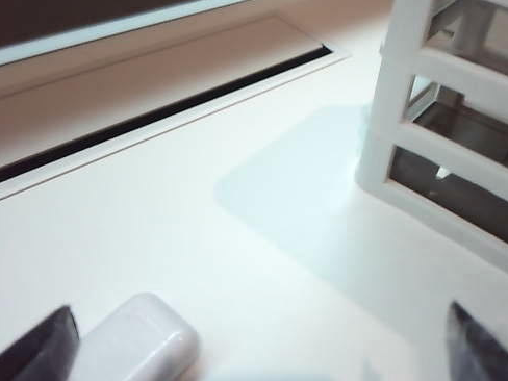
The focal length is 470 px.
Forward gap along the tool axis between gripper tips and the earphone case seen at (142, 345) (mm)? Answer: about 72 millimeters
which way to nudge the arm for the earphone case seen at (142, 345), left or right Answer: left
